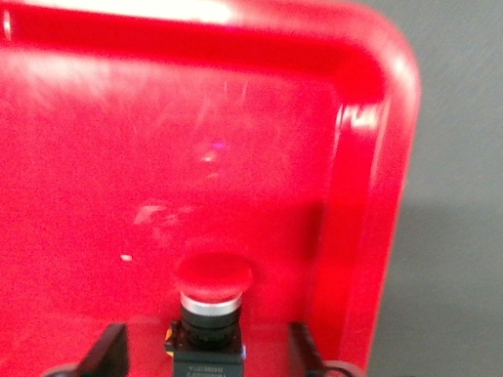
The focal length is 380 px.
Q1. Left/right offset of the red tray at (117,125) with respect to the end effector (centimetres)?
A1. left: 4.5 centimetres

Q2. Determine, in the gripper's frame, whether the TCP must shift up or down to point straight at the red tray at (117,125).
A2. up

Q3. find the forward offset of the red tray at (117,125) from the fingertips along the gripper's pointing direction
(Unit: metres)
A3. 0.027 metres

